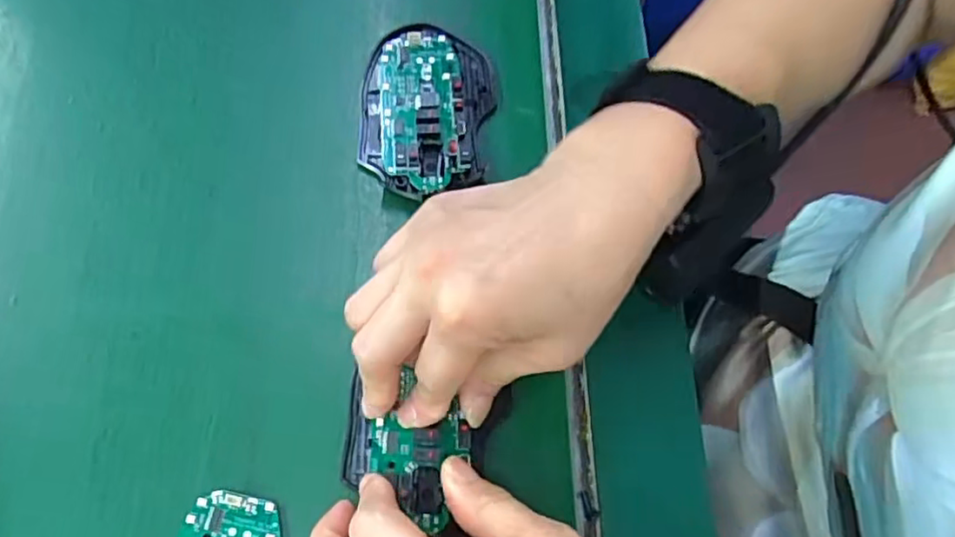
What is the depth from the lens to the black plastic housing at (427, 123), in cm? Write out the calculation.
Edge pixels: (421, 23), (421, 202)
Physical size across the view: about 9.9 cm
Size in pixels = 202 - 23 = 179 px
Focal length: about 620 px
Distance = focal length * physical size / size in pixels = 620 * 9.9 / 179 = 34.3 cm
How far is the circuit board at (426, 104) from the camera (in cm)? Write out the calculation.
Edge pixels: (411, 29), (423, 198)
Physical size across the view: about 9.3 cm
Size in pixels = sqrt((423 - 411)^2 + (198 - 29)^2) = 169 px
Distance = focal length * physical size / size in pixels = 620 * 9.3 / 169 = 34.1 cm
